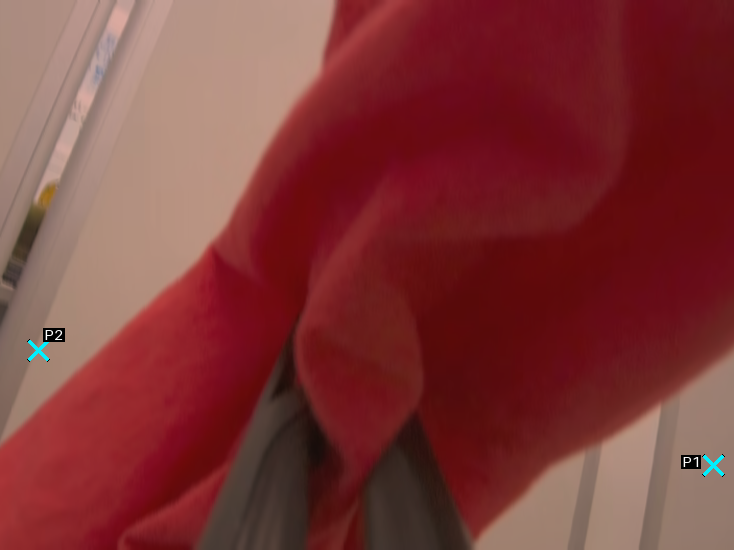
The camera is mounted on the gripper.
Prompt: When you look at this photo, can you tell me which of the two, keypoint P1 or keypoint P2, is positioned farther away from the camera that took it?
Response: keypoint P1

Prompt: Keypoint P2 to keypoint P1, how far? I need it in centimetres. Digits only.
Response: 106.4

